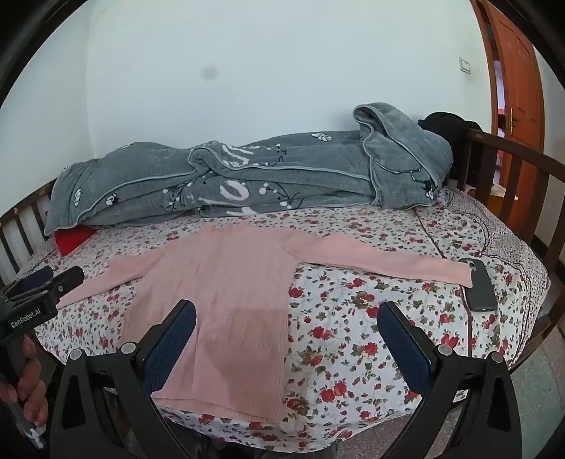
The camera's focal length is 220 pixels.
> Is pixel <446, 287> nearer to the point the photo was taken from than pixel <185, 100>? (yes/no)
Yes.
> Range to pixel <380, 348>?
268mm.
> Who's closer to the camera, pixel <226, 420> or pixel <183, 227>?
Pixel <226, 420>.
